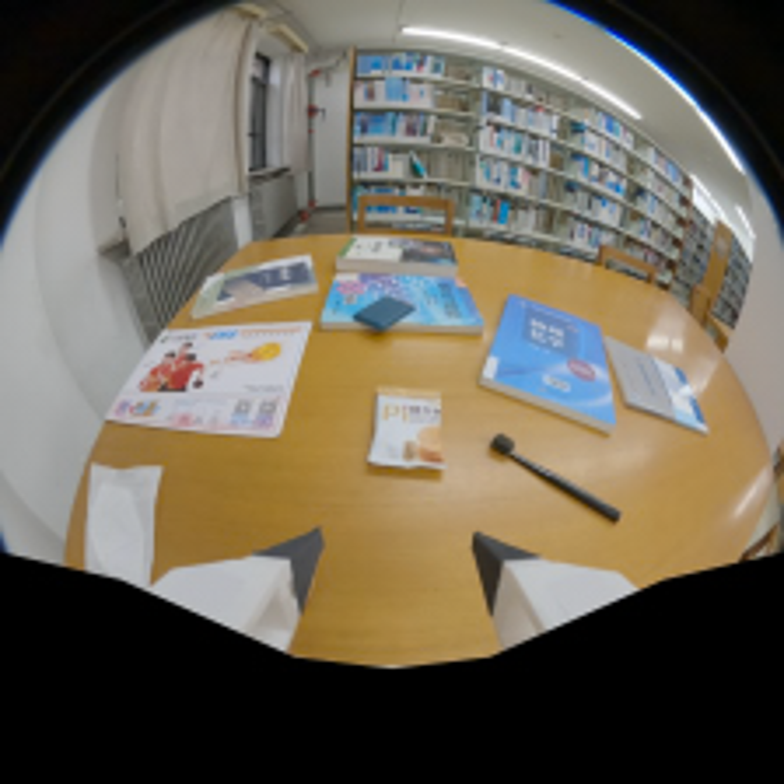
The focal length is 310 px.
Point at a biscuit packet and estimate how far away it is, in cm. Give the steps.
Location: (407, 421)
Opposite edges: (376, 428), (439, 428)
Size in pixels = 439 − 376 = 63 px
True size ≈ 6.7 cm
Depth = focal length × true size / size in pixels = 310 × 6.7 / 63 = 33.0 cm
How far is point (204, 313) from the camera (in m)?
0.492
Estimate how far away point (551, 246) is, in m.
2.374
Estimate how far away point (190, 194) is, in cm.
113.7
